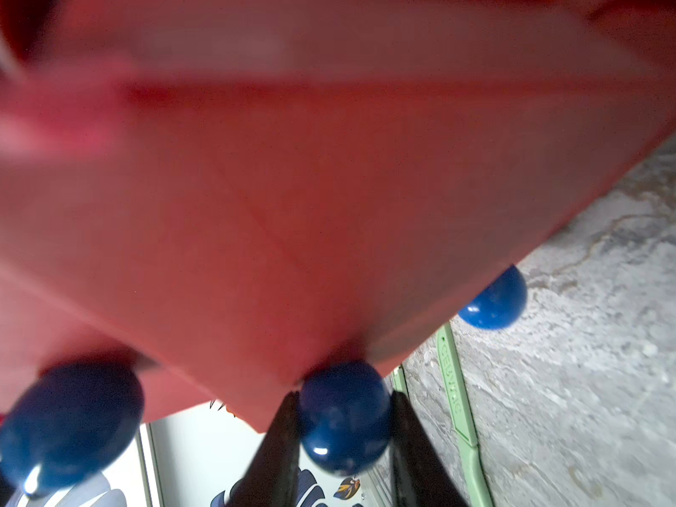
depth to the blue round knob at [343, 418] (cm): 8
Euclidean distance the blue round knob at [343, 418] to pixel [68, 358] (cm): 7
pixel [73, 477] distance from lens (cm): 7
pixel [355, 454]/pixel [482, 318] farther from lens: pixel [482, 318]
